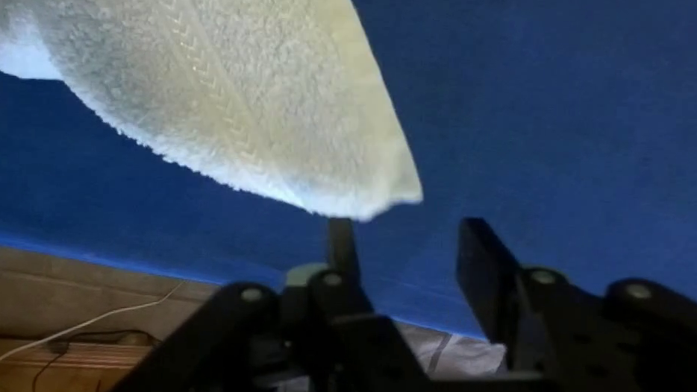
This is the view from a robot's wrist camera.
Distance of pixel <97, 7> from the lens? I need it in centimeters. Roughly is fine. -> 21
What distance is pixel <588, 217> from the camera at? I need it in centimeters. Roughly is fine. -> 44
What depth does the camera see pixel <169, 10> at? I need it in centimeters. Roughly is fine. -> 21
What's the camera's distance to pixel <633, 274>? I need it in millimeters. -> 480
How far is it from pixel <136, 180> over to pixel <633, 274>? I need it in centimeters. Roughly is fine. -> 41
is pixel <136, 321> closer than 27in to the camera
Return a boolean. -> false
